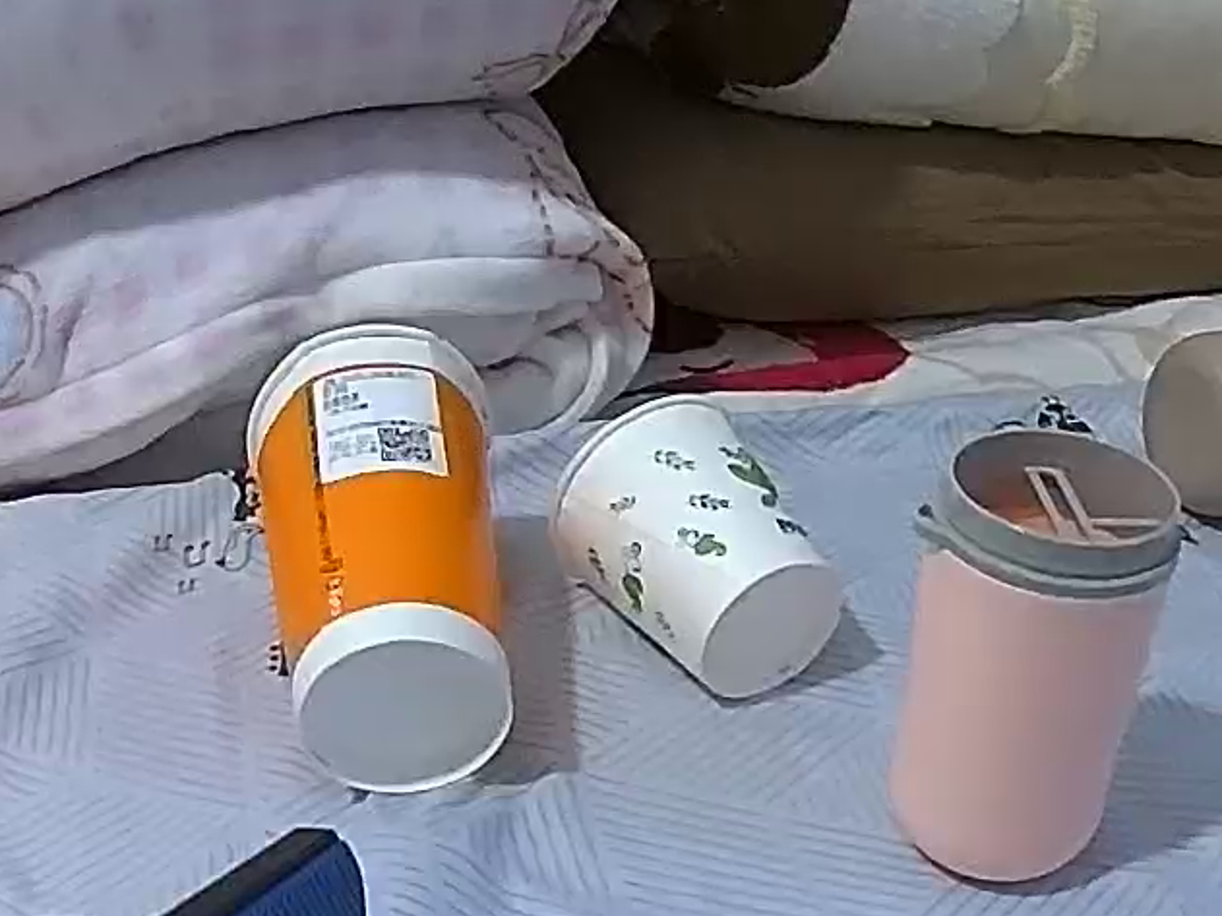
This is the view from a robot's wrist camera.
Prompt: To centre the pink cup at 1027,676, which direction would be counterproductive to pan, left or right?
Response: Left.

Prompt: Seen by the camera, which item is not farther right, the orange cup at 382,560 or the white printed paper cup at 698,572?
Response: The orange cup.

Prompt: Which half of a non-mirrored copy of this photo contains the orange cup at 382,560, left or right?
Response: Left.

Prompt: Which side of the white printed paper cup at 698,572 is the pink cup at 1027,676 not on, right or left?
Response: Left.

